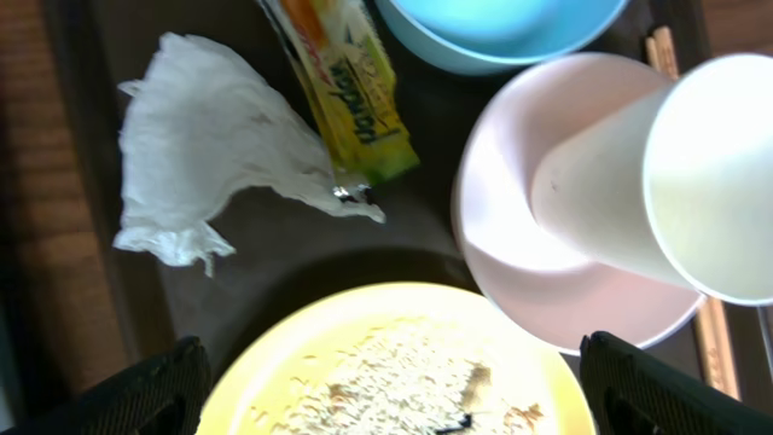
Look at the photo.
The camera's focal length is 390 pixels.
(1) Where does the big yellow plate at (254, 394) sit, left or right, with respect to the gripper?
A: left
B: right
Solution: A
(2) Where does the light blue bowl at (581, 18) sit, left or right, with respect to the gripper?
A: right
B: left
Solution: A
(3) Where does the textured dark brown tray at (309, 255) sit, left or right, with respect to the gripper?
A: right
B: left
Solution: B
(4) Where does the white tissue at (215, 137) sit, left or right, with respect to the gripper?
A: right
B: left
Solution: B
(5) How much approach distance remains between the fingertips and the textured dark brown tray at (309, 255)?
A: 86 mm
B: 55 mm
C: 23 mm
D: 35 mm
Solution: A
